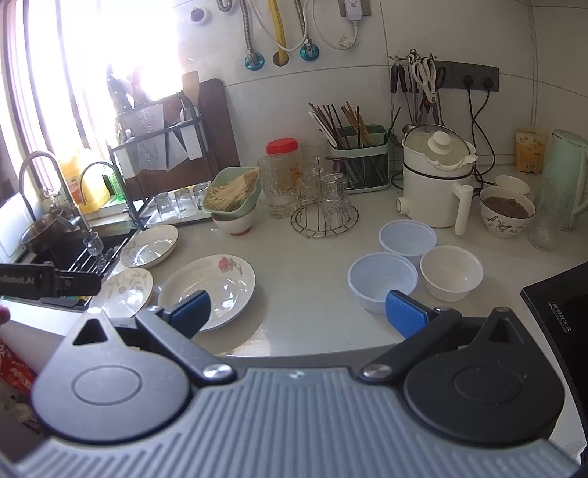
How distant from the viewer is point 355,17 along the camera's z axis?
562 mm

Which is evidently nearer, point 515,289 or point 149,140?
point 515,289

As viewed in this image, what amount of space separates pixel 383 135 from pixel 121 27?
930mm

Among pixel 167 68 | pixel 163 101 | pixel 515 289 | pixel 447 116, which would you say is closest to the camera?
pixel 515 289

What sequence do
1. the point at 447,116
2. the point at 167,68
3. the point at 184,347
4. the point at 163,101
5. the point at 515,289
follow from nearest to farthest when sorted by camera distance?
1. the point at 184,347
2. the point at 515,289
3. the point at 163,101
4. the point at 167,68
5. the point at 447,116

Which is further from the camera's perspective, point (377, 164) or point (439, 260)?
point (377, 164)

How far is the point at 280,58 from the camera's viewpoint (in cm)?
65.7

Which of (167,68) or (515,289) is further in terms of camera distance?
(167,68)

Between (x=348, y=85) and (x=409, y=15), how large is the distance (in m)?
0.308

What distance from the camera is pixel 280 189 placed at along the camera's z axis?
0.694 meters

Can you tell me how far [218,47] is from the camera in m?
0.635

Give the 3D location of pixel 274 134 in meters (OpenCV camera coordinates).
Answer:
(-0.068, -0.275, 0.784)

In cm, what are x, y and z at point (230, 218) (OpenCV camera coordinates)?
(-15.5, -1.7, 61.9)

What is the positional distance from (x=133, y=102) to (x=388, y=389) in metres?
0.766

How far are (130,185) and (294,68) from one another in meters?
0.630

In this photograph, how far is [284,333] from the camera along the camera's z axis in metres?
0.419

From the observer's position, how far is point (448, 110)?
718mm

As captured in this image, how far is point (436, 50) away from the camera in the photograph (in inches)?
24.35

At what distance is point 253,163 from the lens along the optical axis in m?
0.832

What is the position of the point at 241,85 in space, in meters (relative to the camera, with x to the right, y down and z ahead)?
(-0.162, -0.406, 0.705)

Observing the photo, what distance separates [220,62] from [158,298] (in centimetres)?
65.1

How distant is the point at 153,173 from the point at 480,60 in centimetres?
112.4

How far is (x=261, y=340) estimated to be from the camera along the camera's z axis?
41.2 centimetres
